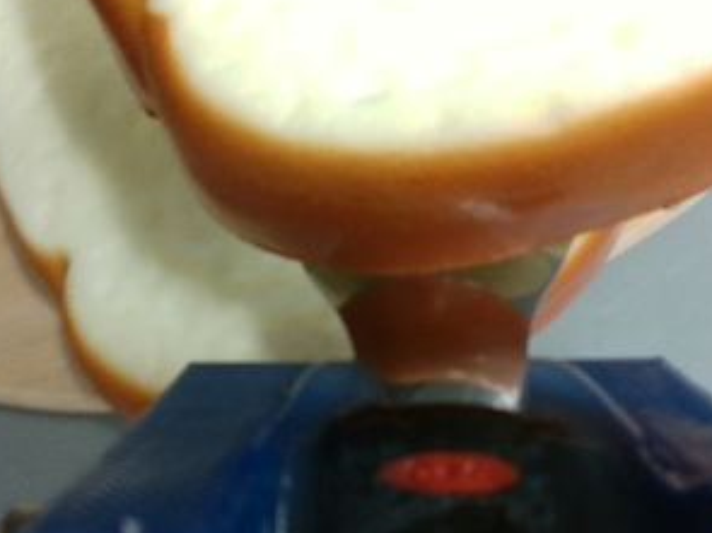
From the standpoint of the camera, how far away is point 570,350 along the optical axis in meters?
0.14

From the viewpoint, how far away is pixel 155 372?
0.356ft

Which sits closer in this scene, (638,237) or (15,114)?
(15,114)

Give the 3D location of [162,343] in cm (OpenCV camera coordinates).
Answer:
(-2.8, 1.1, 11.0)

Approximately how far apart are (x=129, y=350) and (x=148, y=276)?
12mm

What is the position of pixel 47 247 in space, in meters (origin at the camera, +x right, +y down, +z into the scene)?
(-0.048, -0.003, 0.115)

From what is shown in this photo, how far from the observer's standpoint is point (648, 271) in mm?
145

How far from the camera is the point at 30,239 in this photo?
4.58 inches

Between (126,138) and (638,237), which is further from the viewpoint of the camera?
(638,237)

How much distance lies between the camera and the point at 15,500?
130mm

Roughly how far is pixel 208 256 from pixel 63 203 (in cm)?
2.5

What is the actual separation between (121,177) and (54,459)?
53mm

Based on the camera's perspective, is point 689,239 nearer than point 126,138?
No

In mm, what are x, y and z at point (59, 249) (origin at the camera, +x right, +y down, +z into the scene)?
(-46, -3, 115)

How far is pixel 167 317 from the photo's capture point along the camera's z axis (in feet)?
0.36

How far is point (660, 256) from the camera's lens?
0.14 meters

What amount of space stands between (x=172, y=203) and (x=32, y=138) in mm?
26

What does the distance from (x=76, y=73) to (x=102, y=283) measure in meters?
0.04

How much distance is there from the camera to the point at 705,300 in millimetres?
143

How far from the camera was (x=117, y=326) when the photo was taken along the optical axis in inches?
4.37

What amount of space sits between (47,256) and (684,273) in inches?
4.56
